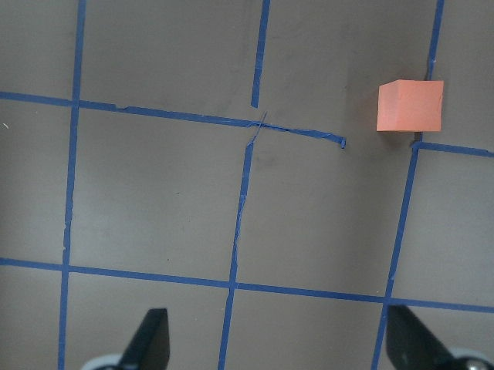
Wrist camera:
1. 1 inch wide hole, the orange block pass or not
No.
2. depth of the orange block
It's 17.5 inches away.
